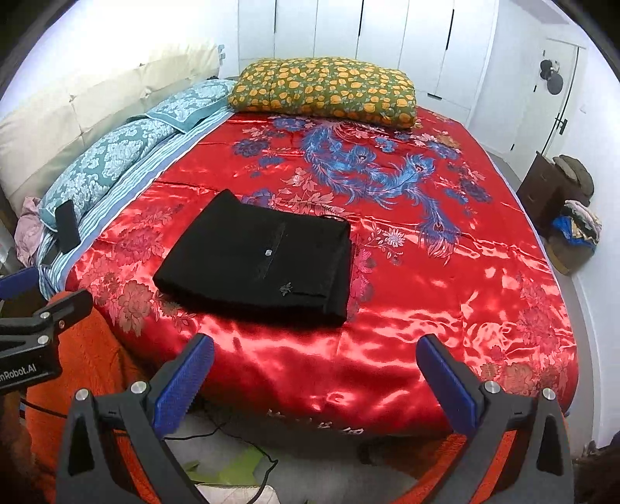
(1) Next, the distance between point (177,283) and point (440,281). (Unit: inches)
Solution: 18.3in
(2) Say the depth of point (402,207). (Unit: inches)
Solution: 21.3in
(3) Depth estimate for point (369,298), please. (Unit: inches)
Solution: 15.2in
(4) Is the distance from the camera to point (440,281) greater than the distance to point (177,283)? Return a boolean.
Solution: true
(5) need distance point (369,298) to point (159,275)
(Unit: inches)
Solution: 13.7in
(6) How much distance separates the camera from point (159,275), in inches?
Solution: 12.9in
